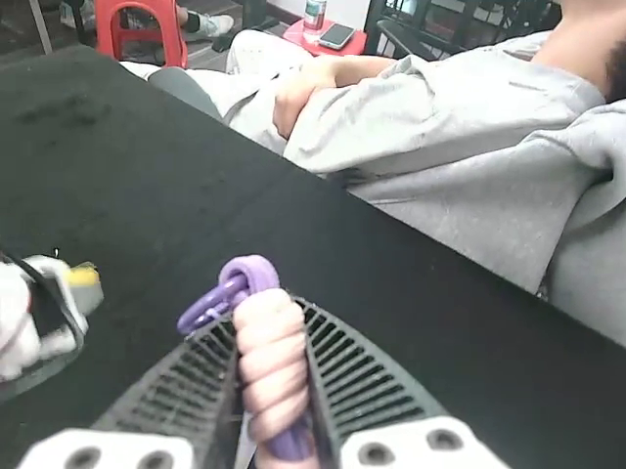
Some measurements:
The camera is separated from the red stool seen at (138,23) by 191.1 cm.
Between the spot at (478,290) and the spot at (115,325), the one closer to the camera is the spot at (115,325).
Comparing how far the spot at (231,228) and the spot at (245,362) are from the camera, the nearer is the spot at (245,362).
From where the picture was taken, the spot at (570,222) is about 46.7 cm away.
